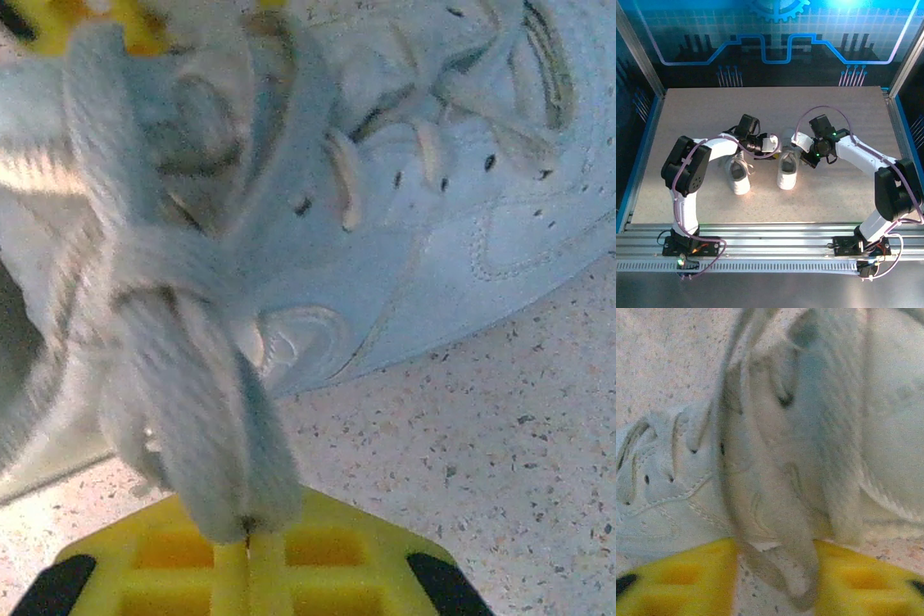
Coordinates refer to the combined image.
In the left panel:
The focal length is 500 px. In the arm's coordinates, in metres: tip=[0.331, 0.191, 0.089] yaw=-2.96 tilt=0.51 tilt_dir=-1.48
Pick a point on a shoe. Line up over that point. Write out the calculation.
Shoe: at (471, 219)
Where the gripper would land: (237, 426)
Offset right in the picture ≈ 0.052 m
Offset up in the picture ≈ 0.058 m
Picture right, in the arm's axes = (cos(yaw), sin(yaw)) = (cos(-2.96), sin(-2.96)) = (-0.984, -0.181)
Picture up, in the arm's axes = (-sin(yaw), cos(yaw)) = (0.181, -0.984)
Move = offset right × picture right + offset up × picture up = 0.052 × (-0.984, -0.181) + 0.058 × (0.181, -0.984) = (-0.041, -0.066) m
New position = tip + move = (0.331, 0.191) + (-0.041, -0.066) = (0.290, 0.125) m
Length of the move = √((-0.041)² + (-0.066)²) = 0.078 m
Already lined up (within 0.02 m)? 0.078 ≥ 0.02, so no
